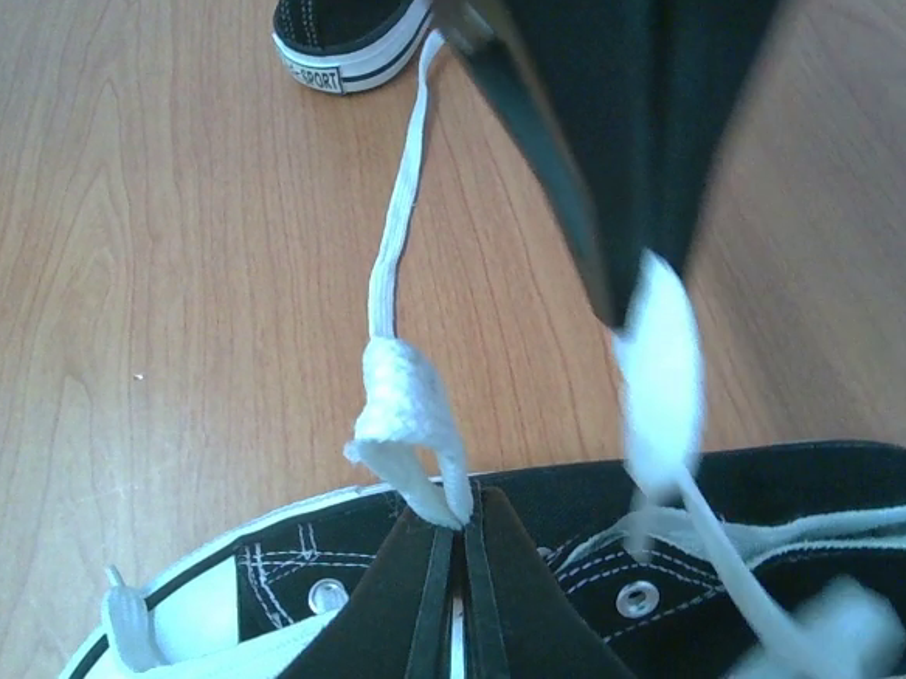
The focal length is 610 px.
### If the robot picked up the knot at (407,414), which way would it have to carry it in the image to reach the sneaker at (351,16), down or up?
A. up
B. down
A.

### With the knot at (407,414) as the destination, does the sneaker at (351,16) travel closer to the camera or farther from the camera?
A. farther
B. closer
B.

### Hey, can you tell whether the sneaker at (351,16) is left or right of the gripper in this picture?
A. right
B. left
B.

